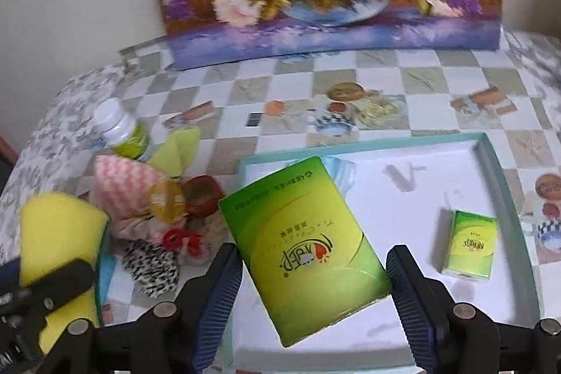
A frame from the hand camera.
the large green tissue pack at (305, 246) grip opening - 4.3 cm
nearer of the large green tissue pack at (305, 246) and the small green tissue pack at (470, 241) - the large green tissue pack
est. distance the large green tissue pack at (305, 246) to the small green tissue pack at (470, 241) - 22.2 cm
